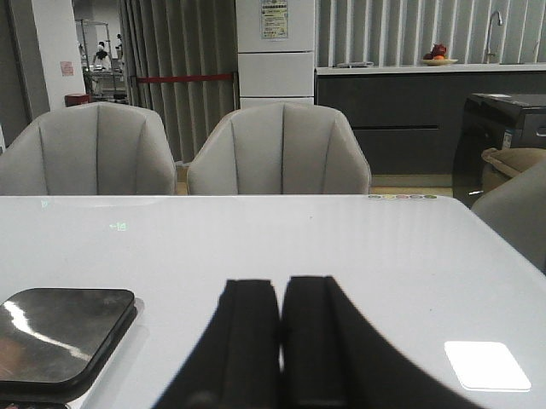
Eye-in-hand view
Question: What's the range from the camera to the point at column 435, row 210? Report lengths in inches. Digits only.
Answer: 31.2

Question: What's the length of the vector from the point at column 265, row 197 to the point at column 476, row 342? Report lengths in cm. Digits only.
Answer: 52.8

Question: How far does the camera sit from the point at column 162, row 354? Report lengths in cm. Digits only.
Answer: 41.8

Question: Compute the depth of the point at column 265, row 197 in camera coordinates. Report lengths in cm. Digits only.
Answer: 88.9

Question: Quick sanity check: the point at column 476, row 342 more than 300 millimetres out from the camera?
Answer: yes

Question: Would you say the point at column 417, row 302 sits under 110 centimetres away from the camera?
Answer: yes

